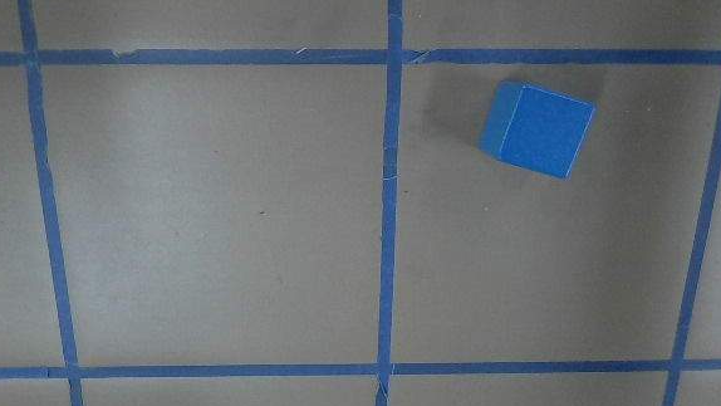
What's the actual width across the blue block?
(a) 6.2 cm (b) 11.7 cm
(a) 6.2 cm
